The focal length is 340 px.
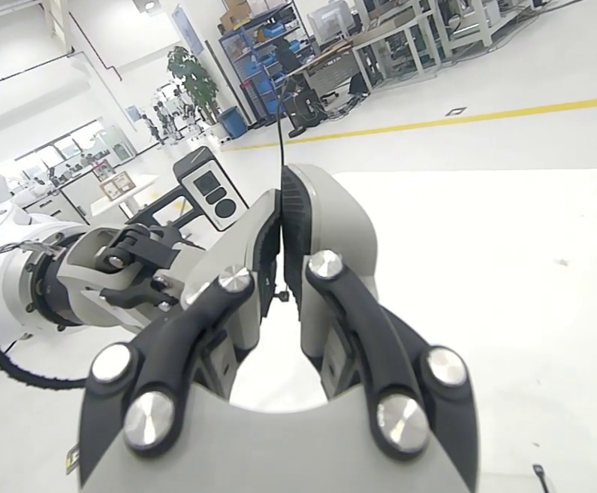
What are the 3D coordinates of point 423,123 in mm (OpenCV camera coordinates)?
(1014, -1012, 2623)

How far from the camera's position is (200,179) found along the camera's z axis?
0.839 ft

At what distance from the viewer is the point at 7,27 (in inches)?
201.57

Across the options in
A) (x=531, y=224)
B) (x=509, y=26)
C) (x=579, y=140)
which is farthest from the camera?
(x=509, y=26)

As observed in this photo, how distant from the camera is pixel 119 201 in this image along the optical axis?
2533 mm

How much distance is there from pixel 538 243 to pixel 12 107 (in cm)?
761.5

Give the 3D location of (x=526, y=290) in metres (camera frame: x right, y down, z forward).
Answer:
(0.229, 0.039, 0.365)

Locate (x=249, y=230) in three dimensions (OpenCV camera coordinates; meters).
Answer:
(-0.015, -0.006, 0.104)

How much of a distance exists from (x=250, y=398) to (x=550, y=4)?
16.302ft

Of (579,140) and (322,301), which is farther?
(579,140)

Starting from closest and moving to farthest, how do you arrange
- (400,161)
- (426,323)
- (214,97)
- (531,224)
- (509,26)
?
(426,323) < (531,224) < (400,161) < (509,26) < (214,97)

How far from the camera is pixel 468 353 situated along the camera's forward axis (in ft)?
1.129

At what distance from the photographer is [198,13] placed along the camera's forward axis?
12.549 feet

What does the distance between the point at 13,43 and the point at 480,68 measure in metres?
7.496

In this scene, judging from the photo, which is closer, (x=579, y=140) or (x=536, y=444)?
(x=536, y=444)

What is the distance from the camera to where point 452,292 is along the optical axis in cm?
40.3

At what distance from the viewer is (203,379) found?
0.080 meters

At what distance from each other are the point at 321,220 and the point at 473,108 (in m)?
2.877

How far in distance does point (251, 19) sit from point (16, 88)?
182.43 inches

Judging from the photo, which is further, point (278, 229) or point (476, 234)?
point (476, 234)

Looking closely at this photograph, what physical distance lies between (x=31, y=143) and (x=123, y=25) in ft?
8.941

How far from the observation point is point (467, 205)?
50.2cm

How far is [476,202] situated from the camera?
0.501 meters
